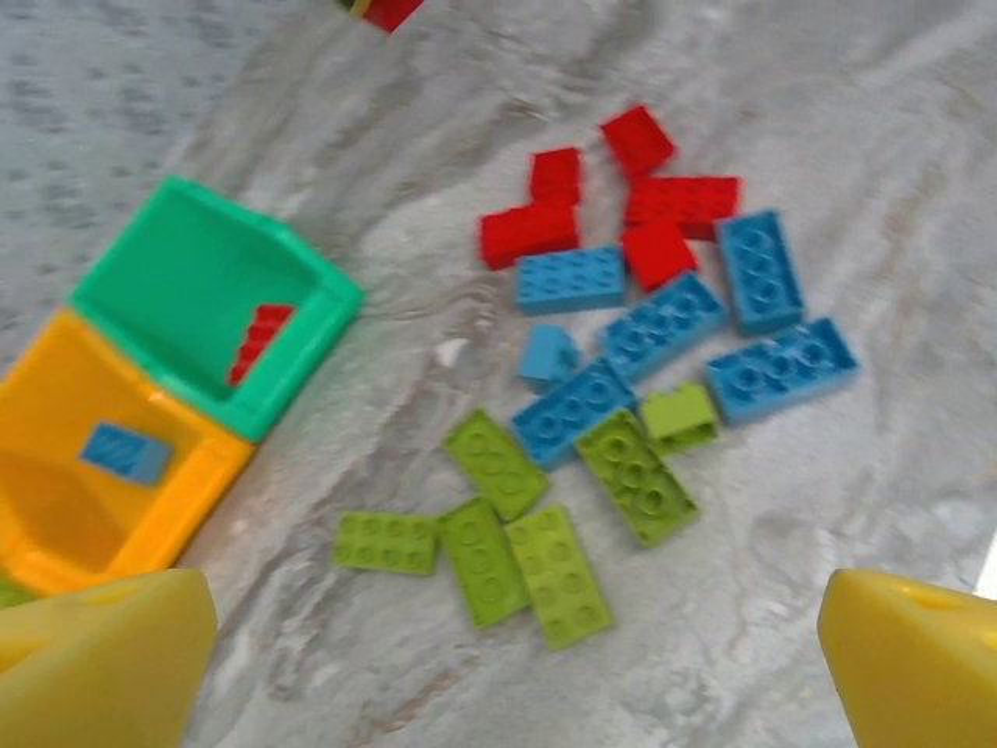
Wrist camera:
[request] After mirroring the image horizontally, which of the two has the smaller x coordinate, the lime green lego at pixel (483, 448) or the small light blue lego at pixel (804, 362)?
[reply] The small light blue lego.
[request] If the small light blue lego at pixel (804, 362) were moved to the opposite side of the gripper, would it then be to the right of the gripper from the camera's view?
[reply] No.
